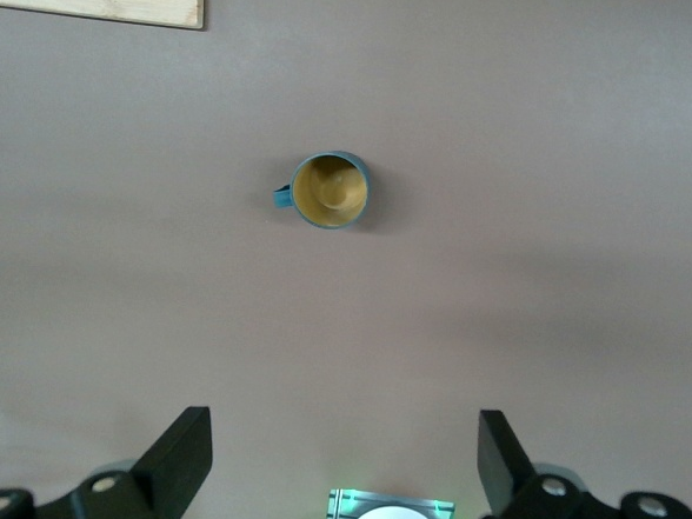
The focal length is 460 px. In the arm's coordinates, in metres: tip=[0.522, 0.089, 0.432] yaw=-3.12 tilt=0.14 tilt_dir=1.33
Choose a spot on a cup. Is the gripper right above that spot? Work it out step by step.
Cup: pixel (327, 190)
Going straight down, the gripper lands at: (379, 217)
Error right in the picture ≈ -0.065 m
Error up in the picture ≈ 0.035 m
Picture right, in the arm's axes = (cos(yaw), sin(yaw)) = (cos(-3.12), sin(-3.12)) = (-1.000, -0.022)
Picture up, in the arm's axes = (-sin(yaw), cos(yaw)) = (0.022, -1.000)
Move = error right * picture right + error up * picture up = -0.065 * (-1.000, -0.022) + 0.035 * (0.022, -1.000) = (0.066, -0.034) m
New position = tip + move = (0.522, 0.089) + (0.066, -0.034) = (0.588, 0.055) m
Distance to move = sqrt(0.066^2 + (-0.034)^2) = 0.074 m
Lined up (within 0.02 m)? 0.074 >= 0.02, so no
